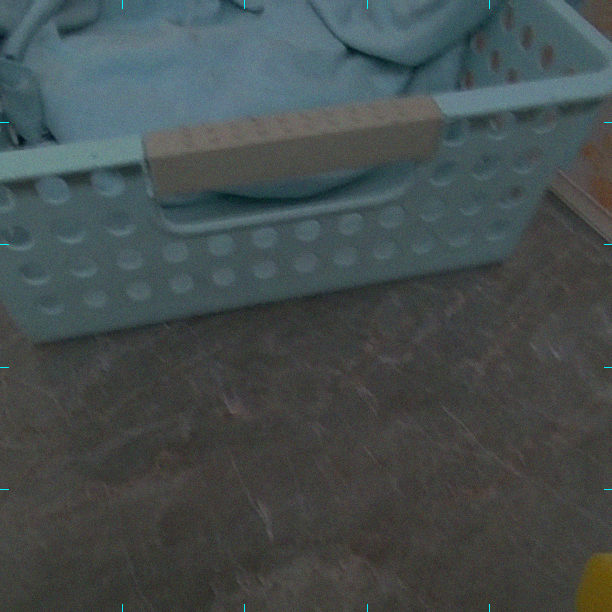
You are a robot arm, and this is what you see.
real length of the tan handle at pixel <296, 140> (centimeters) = 7.9
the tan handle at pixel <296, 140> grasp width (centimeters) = 1.7
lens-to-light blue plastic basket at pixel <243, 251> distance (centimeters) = 19.6
